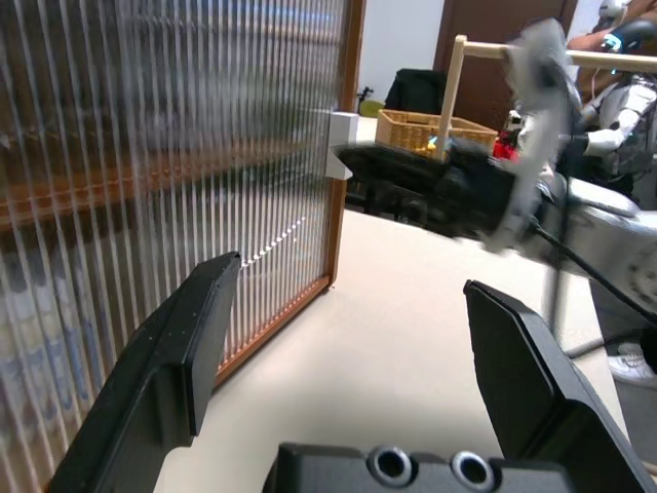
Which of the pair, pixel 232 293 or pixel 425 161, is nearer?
pixel 232 293

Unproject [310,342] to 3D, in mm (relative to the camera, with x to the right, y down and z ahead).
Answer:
(-17, 89, 385)

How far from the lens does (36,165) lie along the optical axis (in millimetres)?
156

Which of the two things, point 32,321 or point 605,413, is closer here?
point 605,413

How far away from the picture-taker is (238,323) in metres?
0.32

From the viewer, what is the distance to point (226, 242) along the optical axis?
270mm

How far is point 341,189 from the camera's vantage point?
413 millimetres

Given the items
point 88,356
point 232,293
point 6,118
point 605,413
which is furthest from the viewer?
point 88,356

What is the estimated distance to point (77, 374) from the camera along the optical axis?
0.20 m

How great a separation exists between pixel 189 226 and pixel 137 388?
0.18 meters

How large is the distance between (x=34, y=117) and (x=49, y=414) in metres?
0.14

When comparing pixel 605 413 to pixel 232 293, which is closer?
pixel 605 413

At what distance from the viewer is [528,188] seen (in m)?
0.24

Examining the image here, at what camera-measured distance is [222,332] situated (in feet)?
0.29

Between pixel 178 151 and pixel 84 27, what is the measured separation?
70 millimetres

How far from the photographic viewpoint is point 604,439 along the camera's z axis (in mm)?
64

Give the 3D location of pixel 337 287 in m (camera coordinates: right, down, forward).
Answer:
(0.010, 0.046, 0.482)

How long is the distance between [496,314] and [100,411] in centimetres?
8.1

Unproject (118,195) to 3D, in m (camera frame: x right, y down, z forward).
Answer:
(-0.100, -0.025, 0.192)

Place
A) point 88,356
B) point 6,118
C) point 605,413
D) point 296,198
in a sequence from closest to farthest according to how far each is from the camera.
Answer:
1. point 605,413
2. point 6,118
3. point 88,356
4. point 296,198

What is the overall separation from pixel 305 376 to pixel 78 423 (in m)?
0.18

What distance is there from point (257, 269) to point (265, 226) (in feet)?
0.12

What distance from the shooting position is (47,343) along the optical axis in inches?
7.07
